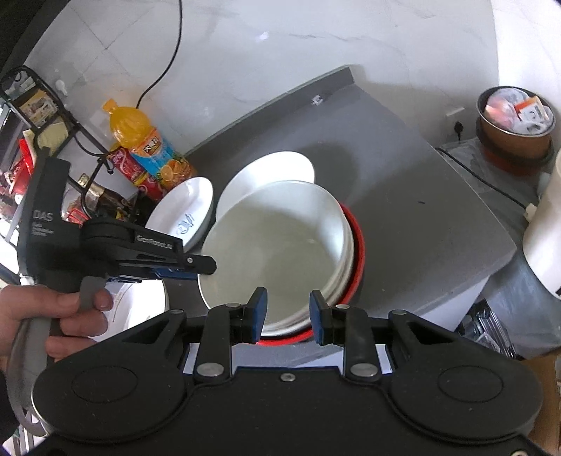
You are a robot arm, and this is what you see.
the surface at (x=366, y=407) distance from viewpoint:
4.4 cm
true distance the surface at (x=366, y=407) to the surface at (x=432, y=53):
78.8 cm
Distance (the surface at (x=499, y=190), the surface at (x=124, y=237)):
70.7 cm
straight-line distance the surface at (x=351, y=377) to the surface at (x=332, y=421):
1.5 cm
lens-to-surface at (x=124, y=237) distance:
15.8 cm
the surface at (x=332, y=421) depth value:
4.1 cm
